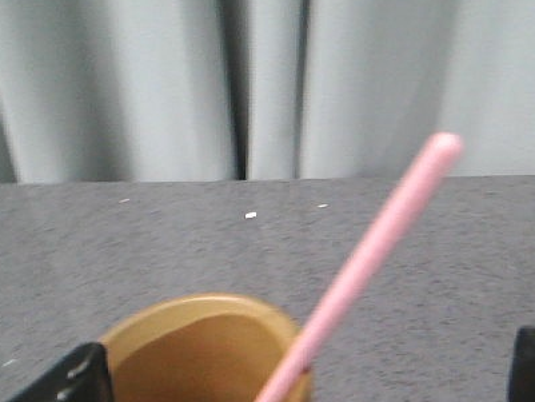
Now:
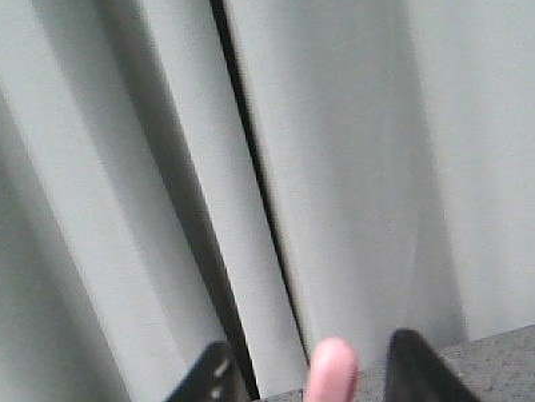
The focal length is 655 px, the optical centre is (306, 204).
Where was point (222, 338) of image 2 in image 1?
[227, 124]
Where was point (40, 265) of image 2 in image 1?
[78, 12]
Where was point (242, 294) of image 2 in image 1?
[258, 88]
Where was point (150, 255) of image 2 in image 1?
[188, 32]
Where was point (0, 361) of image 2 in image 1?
[30, 90]
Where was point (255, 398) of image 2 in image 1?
[245, 178]
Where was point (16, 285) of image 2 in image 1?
[55, 25]
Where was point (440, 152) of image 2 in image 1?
[464, 9]
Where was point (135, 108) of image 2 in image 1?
out of view
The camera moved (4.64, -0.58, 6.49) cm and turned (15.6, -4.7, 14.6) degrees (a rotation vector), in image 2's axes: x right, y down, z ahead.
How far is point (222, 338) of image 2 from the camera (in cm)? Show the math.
Match in image 1: (227, 124)
Lens distortion: small
Without the rotation = (227, 124) rotated by (-15.6, 4.7, -14.6) degrees = (286, 317)
Disparity in x = 286 − 222 = 64 px
Pixels from centre = 286 − 306 = -20 px
Depth = (focal length × move right − pixels from centre × move ahead) / disparity = (655 × 4.64 − (-20) × 6.49) / 64 = (3039.2 − (-129.8)) / 64 = 3169 / 64 = 49.5 cm
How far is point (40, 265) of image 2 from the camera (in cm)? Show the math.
Match in image 1: (78, 12)
Lens distortion: small
Without the rotation = (78, 12) rotated by (-15.6, 4.7, -14.6) degrees = (126, 249)
Disparity in x = 126 − 40 = 86 px
Pixels from centre = 126 − 306 = -180 px
Depth = (focal length × move right − pixels from centre × move ahead) / disparity = (655 × 4.64 − (-180) × 6.49) / 86 = (3039.2 − (-1168.2)) / 86 = 4207.4 / 86 = 48.9 cm
